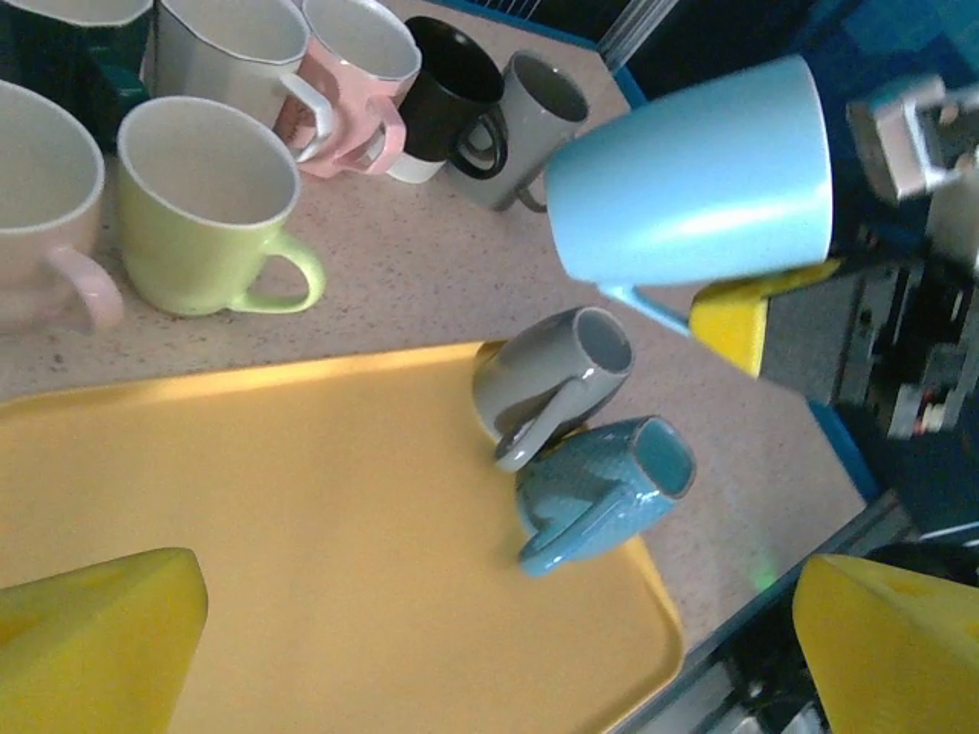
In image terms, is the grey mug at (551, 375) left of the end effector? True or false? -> False
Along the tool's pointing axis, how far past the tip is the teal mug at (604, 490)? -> 216mm
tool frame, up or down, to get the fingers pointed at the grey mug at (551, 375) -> Down
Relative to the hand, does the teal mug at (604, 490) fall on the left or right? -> Right
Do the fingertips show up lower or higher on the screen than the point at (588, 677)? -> Higher
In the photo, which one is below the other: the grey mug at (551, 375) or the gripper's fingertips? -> The gripper's fingertips
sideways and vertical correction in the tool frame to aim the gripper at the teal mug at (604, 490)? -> Right: 63mm, down: 153mm
